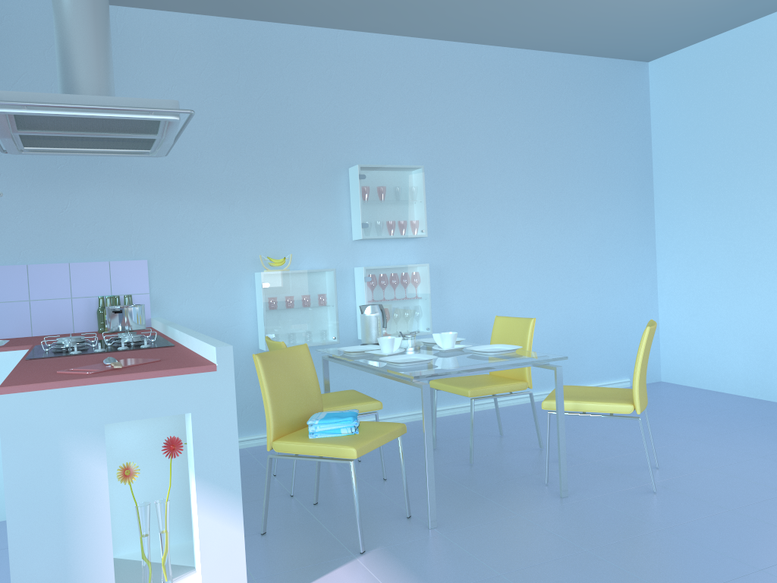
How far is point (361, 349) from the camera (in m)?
3.366
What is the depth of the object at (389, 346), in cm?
318.9
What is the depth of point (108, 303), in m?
3.383
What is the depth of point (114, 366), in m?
2.020
